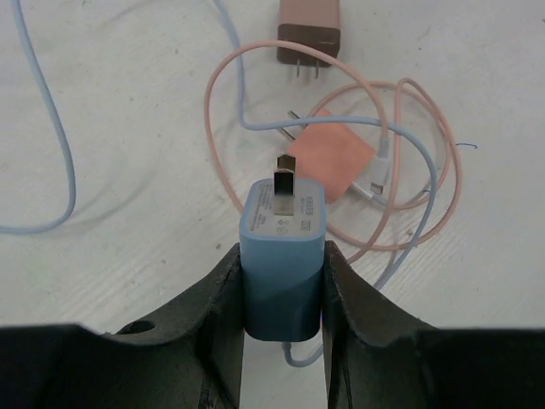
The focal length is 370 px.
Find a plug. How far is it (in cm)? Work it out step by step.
Pixel: (284, 220)
Endpoints: (282, 155), (282, 340)
Size in the image = 340 - 155 = 185 px
Real size ≈ 6.0 cm
Depth = focal length * real size / size in the image = 370 * 6.0 / 185 = 12.0 cm
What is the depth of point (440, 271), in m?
0.238
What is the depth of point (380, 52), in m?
0.266
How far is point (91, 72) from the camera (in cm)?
23.6
